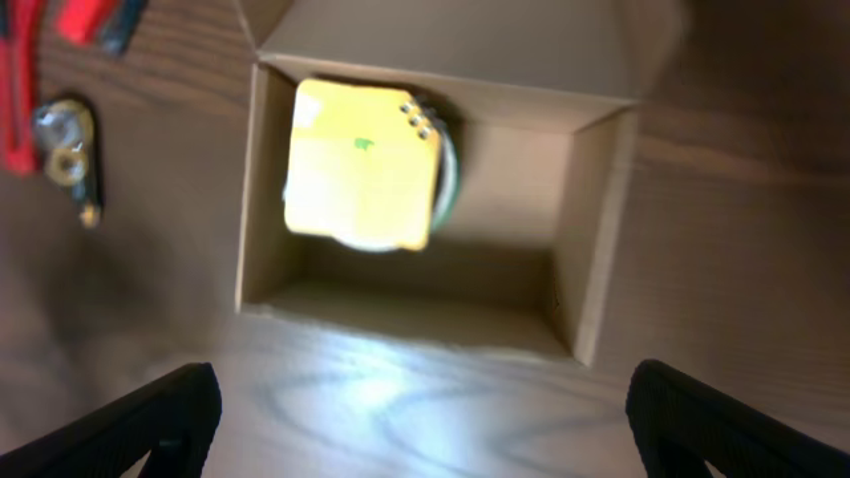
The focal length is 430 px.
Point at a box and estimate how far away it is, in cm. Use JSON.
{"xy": [533, 68], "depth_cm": 21.8}
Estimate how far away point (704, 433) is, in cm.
7.0
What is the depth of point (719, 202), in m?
0.301
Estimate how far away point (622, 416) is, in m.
0.325
